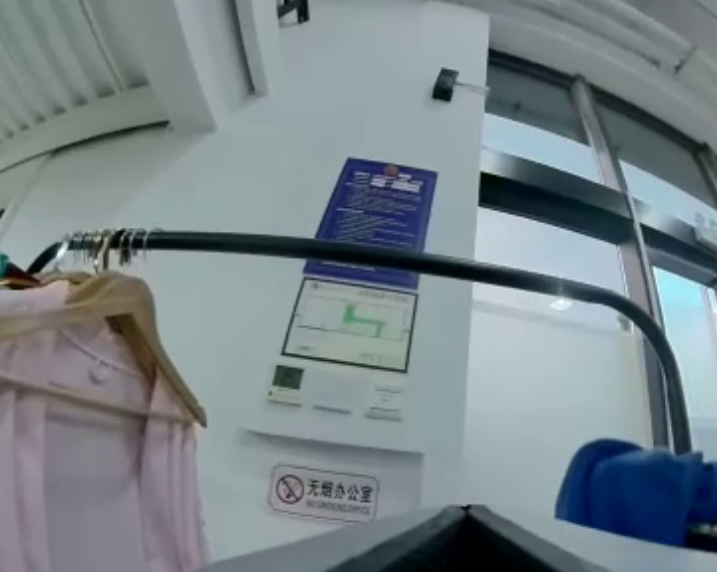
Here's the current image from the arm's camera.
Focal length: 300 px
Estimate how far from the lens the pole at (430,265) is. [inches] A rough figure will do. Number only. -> 14
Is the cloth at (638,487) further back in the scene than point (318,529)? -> No.
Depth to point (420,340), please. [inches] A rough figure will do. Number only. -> 28
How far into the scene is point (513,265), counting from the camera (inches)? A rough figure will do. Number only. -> 48
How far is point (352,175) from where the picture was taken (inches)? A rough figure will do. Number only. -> 39
